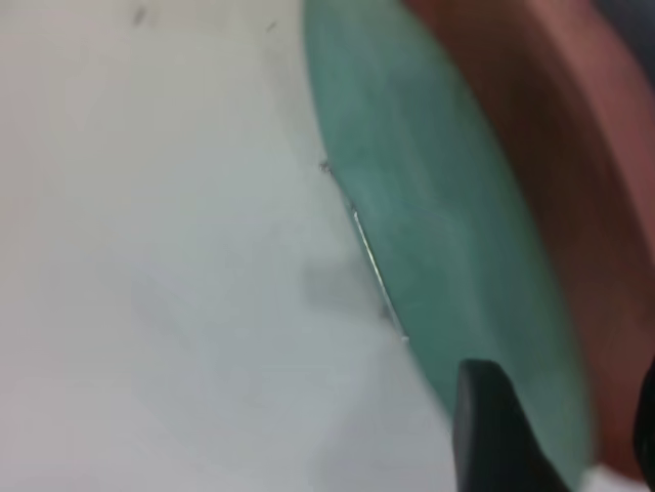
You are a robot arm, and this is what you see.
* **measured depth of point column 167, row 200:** 0.33 m
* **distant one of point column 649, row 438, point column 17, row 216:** Point column 17, row 216
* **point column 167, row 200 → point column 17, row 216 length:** 0.08 m
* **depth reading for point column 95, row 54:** 0.32 m
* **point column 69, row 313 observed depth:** 0.34 m
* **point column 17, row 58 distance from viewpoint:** 0.32 m
